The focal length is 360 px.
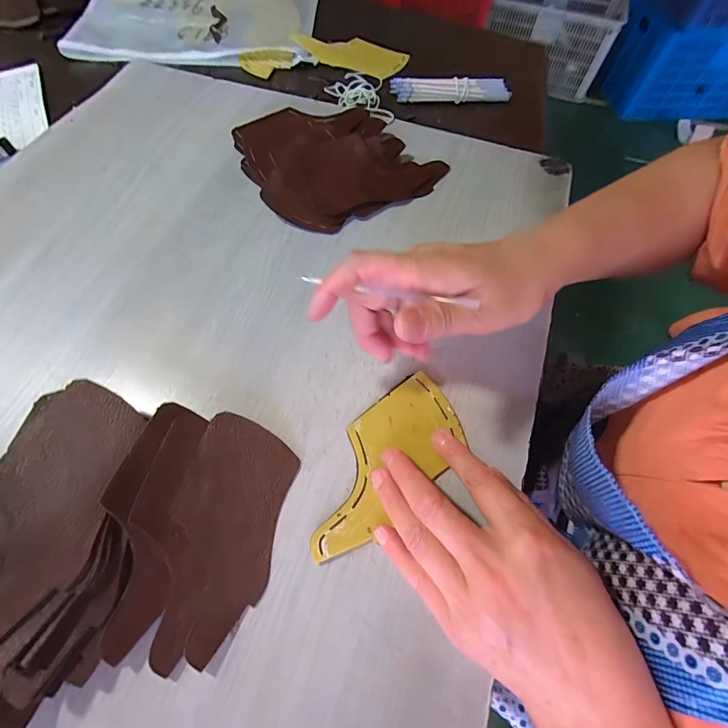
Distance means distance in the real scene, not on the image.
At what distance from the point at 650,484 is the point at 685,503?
1.9cm

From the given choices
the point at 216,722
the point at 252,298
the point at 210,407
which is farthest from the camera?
the point at 252,298

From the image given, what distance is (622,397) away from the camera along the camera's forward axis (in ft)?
0.796

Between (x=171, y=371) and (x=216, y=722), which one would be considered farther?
(x=171, y=371)

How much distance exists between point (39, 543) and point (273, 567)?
0.419 feet

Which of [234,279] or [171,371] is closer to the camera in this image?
[171,371]

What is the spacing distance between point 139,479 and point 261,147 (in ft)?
1.044

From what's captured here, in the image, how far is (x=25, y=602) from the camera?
0.177 metres

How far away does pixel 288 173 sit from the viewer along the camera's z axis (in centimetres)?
34.6

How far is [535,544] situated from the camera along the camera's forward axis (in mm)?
184

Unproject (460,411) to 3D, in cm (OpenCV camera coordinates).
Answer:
(7.3, 3.7, 27.9)

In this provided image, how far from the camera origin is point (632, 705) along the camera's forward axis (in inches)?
6.44

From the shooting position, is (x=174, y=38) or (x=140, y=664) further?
(x=174, y=38)

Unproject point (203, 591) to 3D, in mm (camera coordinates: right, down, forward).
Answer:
(-97, 136, 208)

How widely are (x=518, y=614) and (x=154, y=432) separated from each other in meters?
0.237

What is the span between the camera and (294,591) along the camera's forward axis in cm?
21.6

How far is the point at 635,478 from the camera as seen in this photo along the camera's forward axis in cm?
22.4

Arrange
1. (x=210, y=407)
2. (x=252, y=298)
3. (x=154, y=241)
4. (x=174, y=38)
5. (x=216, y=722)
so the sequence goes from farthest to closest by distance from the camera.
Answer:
(x=174, y=38)
(x=154, y=241)
(x=252, y=298)
(x=210, y=407)
(x=216, y=722)

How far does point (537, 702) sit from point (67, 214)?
52.6 cm

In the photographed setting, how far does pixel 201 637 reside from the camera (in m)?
0.197

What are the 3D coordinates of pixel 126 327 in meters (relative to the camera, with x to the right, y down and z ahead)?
(-0.200, -0.030, 0.299)

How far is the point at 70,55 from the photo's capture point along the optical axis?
19.21 inches

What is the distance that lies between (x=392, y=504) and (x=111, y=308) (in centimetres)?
28.5
